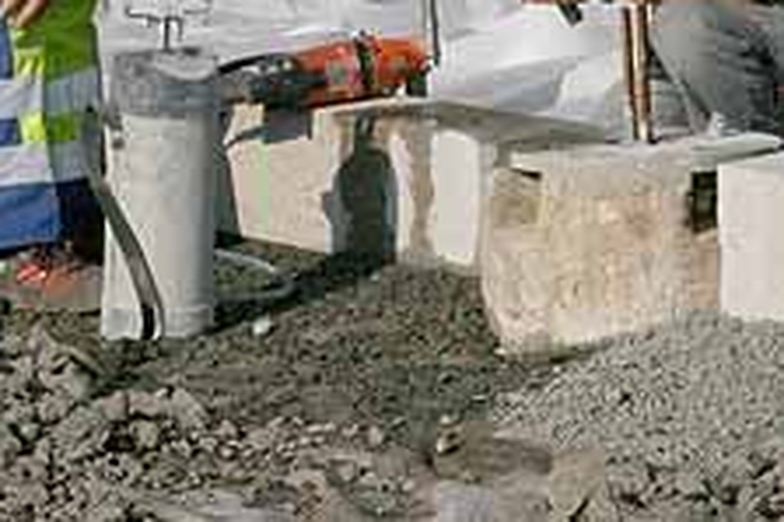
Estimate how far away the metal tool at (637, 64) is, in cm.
821.7
